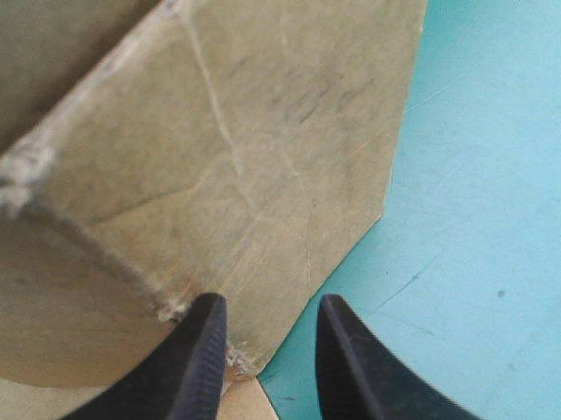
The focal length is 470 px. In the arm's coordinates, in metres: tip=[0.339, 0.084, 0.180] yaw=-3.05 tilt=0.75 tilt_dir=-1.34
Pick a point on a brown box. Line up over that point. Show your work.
Brown box: at (248, 142)
Spot straight below the gripper: (295, 355)
Offset right in the picture ~ -0.001 m
Offset up in the picture ~ 0.035 m
Picture right, in the arm's axes = (cos(yaw), sin(yaw)) = (cos(-3.05), sin(-3.05)) = (-0.996, -0.091)
Picture up, in the arm's axes = (-sin(yaw), cos(yaw)) = (0.091, -0.996)
Move = offset right * picture right + offset up * picture up = -0.001 * (-0.996, -0.091) + 0.035 * (0.091, -0.996) = (0.004, -0.035) m
Goal = tip + move = (0.339, 0.084) + (0.004, -0.035) = (0.343, 0.049) m
Length of the move = sqrt(0.004**2 + (-0.035)**2) = 0.035 m
Lined up already (within 0.02 m)? 0.035 >= 0.02, so no
